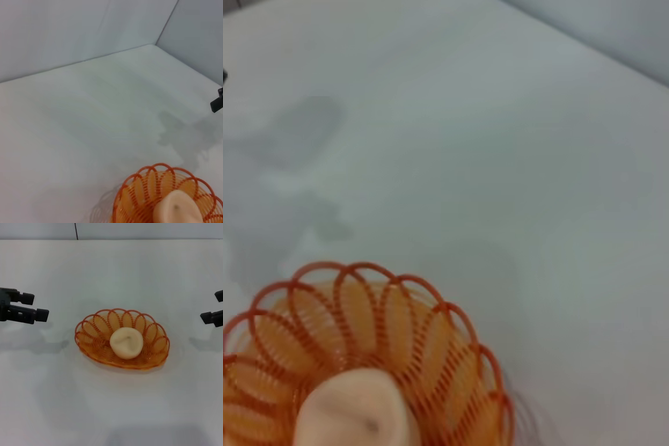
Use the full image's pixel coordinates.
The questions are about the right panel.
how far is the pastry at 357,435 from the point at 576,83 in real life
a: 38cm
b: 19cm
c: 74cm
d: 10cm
a: 38cm

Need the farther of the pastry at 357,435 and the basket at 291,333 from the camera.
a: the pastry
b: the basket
b: the basket

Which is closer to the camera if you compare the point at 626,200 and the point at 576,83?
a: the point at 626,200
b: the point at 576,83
a: the point at 626,200

